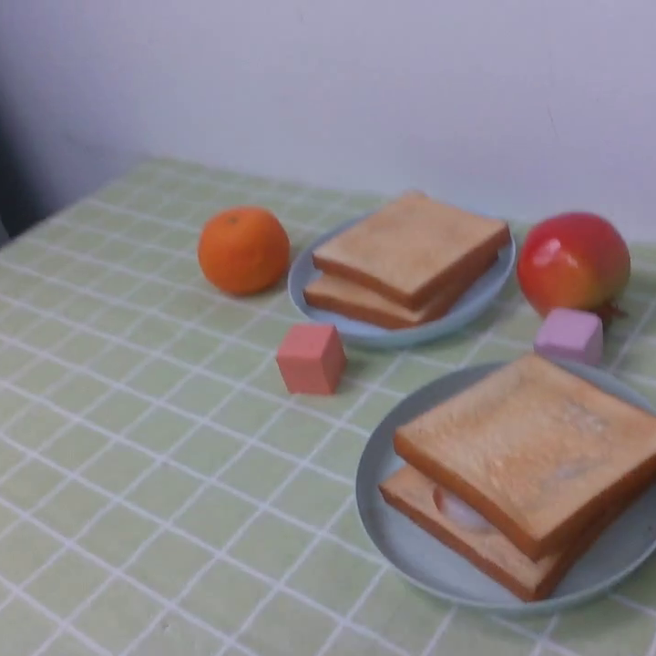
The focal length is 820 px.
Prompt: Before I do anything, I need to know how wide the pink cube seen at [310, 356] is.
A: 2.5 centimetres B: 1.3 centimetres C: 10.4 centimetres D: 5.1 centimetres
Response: D

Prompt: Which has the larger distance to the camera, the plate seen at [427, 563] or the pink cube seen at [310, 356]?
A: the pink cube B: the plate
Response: A

